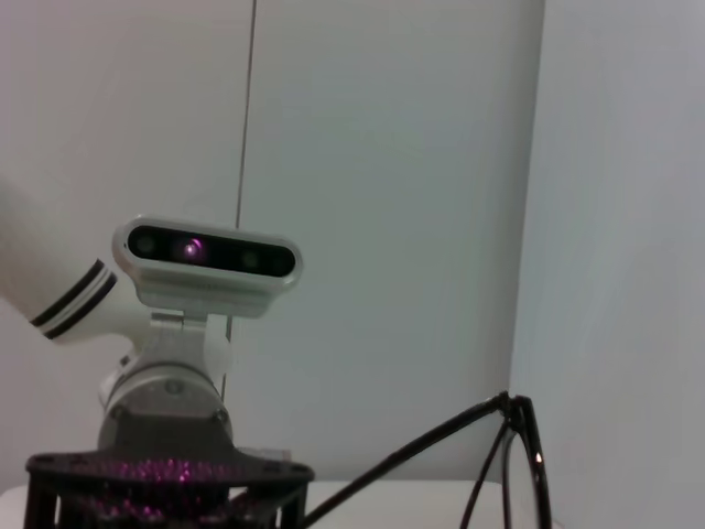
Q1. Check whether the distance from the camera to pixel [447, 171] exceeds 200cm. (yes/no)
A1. no

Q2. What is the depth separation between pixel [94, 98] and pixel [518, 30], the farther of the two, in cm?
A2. ~12.5cm

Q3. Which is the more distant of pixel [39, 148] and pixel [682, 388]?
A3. pixel [39, 148]

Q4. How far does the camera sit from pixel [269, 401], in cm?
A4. ~84.4cm

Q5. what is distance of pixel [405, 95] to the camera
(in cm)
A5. ~84.9cm

